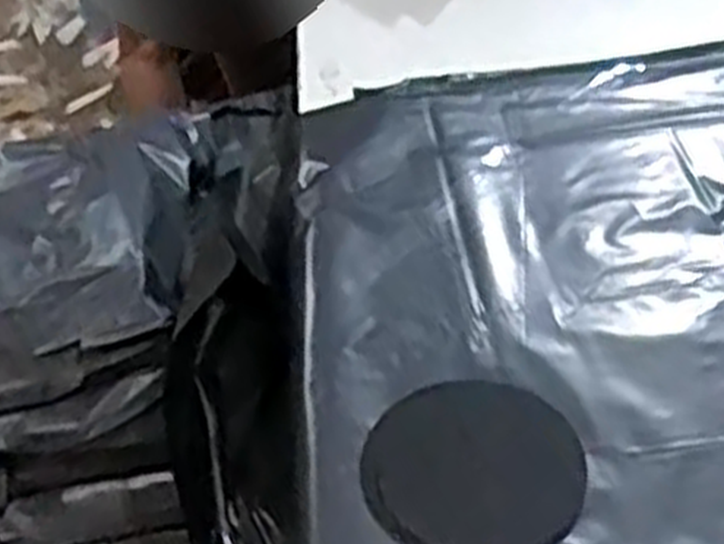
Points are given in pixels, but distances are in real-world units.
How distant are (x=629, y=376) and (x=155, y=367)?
16.01 inches

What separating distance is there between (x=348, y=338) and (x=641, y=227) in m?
0.246

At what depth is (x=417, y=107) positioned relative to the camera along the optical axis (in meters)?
0.992

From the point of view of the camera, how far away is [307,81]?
3.388 ft

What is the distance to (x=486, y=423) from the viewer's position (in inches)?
29.54

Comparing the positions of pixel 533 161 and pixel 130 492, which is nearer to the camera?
pixel 533 161

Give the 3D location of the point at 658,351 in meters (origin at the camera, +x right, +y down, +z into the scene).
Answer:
(0.207, 0.055, 0.786)

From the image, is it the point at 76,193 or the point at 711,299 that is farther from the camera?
the point at 76,193

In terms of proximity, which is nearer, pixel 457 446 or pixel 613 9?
pixel 457 446

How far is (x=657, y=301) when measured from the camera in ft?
2.675

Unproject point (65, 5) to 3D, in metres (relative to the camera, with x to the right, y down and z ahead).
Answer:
(-0.652, -0.587, 2.539)

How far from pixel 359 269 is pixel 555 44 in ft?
1.240

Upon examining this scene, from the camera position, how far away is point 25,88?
236.3 cm

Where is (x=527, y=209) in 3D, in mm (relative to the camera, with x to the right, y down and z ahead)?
(130, -49, 893)

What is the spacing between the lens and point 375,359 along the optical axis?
0.793 metres

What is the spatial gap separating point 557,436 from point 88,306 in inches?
16.17

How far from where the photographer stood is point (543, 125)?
3.177 feet

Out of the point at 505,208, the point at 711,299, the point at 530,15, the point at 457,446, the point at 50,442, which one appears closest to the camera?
the point at 457,446

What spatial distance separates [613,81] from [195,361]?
441 millimetres

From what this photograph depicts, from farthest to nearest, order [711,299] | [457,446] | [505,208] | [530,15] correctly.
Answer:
[530,15]
[505,208]
[711,299]
[457,446]

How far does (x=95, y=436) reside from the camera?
999mm

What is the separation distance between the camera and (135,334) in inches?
36.55

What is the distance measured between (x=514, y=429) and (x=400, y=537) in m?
0.109
